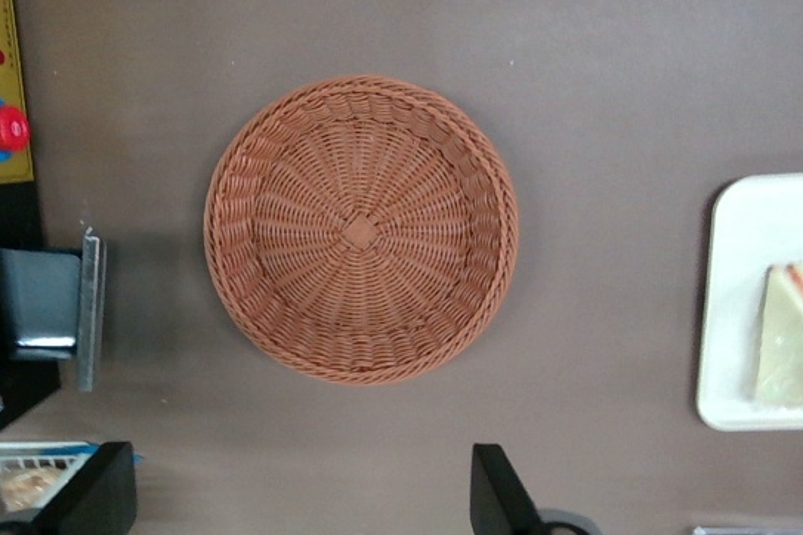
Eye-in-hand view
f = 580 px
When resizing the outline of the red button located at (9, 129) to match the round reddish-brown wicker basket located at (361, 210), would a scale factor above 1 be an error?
no
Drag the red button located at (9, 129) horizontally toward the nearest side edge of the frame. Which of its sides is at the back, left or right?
right
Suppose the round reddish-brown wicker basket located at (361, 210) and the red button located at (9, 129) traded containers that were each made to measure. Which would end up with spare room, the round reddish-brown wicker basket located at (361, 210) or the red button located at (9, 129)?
the red button
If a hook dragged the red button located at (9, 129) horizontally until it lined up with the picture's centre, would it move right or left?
right
